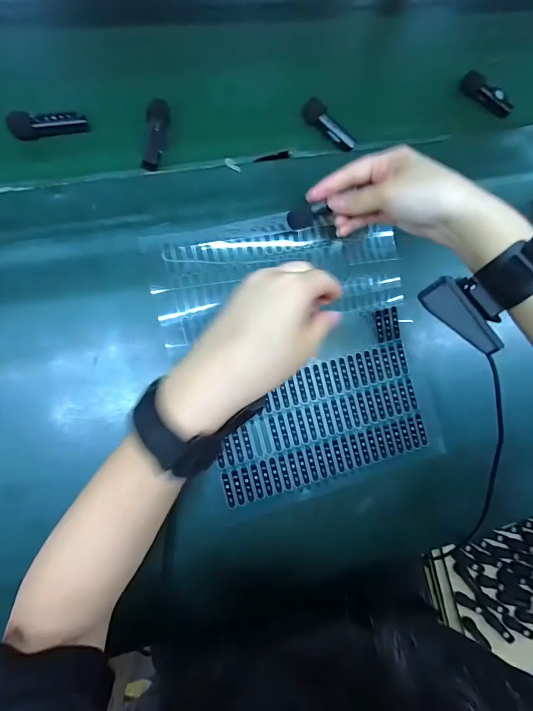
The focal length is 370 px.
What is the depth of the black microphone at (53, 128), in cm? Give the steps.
Edges: (6, 126), (89, 126)
Real size across the line of sight ≈ 7.4 cm
Apparent size = 89 - 6 = 83 px
Depth = focal length · real size / apparent size = 370 · 7.4 / 83 = 33.0 cm
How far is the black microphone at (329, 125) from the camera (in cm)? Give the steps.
Edges: (306, 102), (351, 151)
Real size across the line of sight ≈ 6.8 cm
Apparent size = √((351 - 306)² + (151 - 102)²) = 67 px
Depth = focal length · real size / apparent size = 370 · 6.8 / 67 = 37.6 cm
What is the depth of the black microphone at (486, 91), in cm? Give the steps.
Edges: (462, 78), (512, 110)
Real size across the line of sight ≈ 6.6 cm
Apparent size = √((512 - 462)² + (110 - 78)²) = 59 px
Depth = focal length · real size / apparent size = 370 · 6.6 / 59 = 41.4 cm
